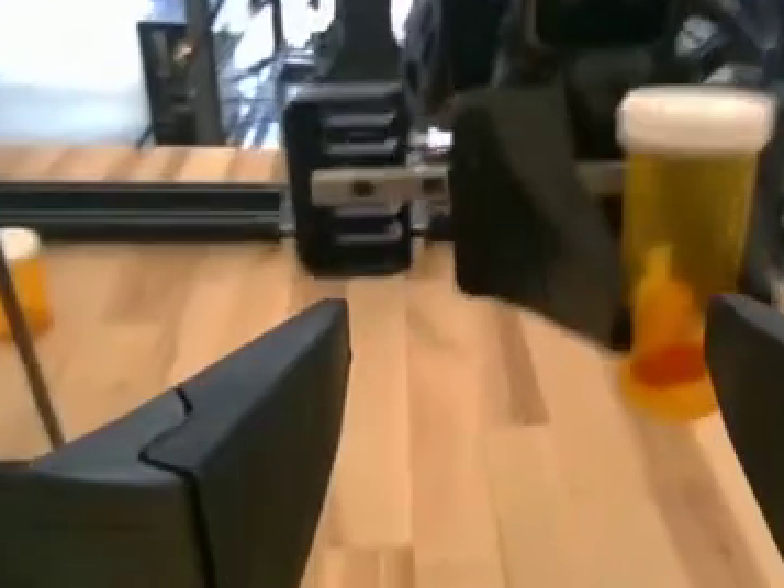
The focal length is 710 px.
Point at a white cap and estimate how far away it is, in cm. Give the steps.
Location: (677, 119)
Edge pixels: (618, 120), (774, 120)
Apparent size = 774 − 618 = 156 px
True size ≈ 2.6 cm
Distance = focal length × true size / apparent size = 710 × 2.6 / 156 = 11.8 cm
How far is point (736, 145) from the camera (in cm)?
12.0
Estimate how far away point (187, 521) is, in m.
0.058
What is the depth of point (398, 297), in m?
0.550
